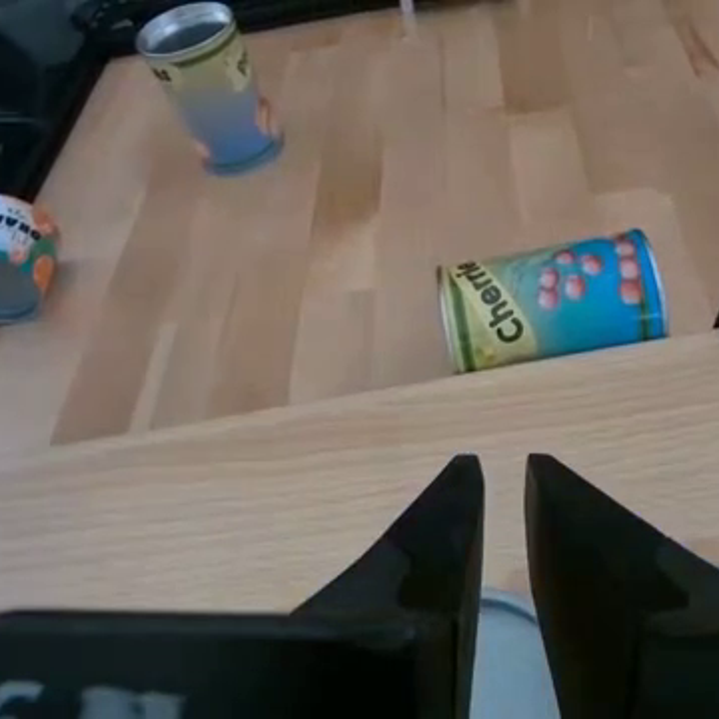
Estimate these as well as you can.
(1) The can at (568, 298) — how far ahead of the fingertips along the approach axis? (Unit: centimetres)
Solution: 18.6
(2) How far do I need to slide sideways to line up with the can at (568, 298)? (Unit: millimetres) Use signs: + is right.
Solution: 47
